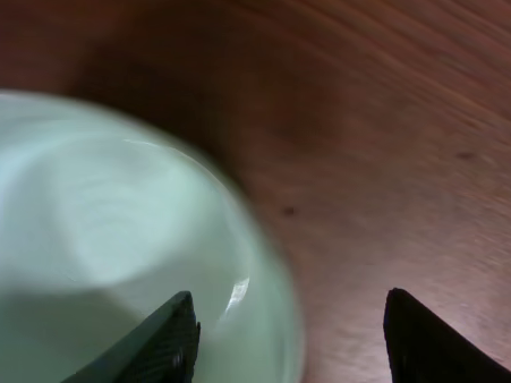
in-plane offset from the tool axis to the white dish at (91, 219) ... left 7.0cm / up 0.4cm
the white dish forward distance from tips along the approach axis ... 3.8cm
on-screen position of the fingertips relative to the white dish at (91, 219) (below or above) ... below
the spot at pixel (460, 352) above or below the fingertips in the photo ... below
